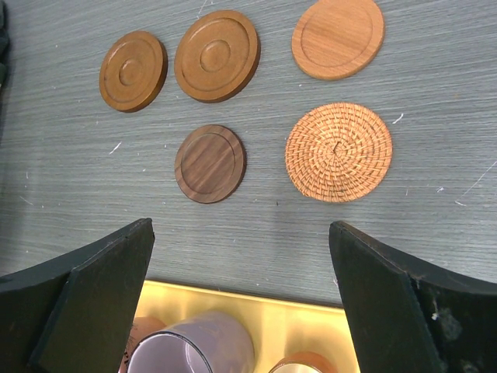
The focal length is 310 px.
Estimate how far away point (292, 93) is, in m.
0.32
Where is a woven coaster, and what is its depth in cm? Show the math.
Location: (338, 145)
Opposite edges: (286, 152), (391, 152)
Apparent span = 391 − 286 = 105 px
Real span ≈ 9.7 cm
Depth = focal length × real span ÷ apparent span = 310 × 9.7 ÷ 105 = 28.6 cm
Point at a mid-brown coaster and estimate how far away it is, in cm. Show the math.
Location: (133, 70)
Opposite edges: (115, 108), (152, 35)
Apparent span = √((152 − 115)² + (108 − 35)²) = 82 px
Real span ≈ 10.7 cm
Depth = focal length × real span ÷ apparent span = 310 × 10.7 ÷ 82 = 40.5 cm
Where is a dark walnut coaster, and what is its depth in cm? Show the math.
Location: (211, 158)
Opposite edges: (210, 125), (210, 203)
Apparent span = 203 − 125 = 78 px
Real span ≈ 8.9 cm
Depth = focal length × real span ÷ apparent span = 310 × 8.9 ÷ 78 = 35.4 cm
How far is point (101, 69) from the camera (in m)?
0.42
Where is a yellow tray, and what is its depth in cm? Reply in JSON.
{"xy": [283, 328], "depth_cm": 29.2}
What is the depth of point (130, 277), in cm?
12.2
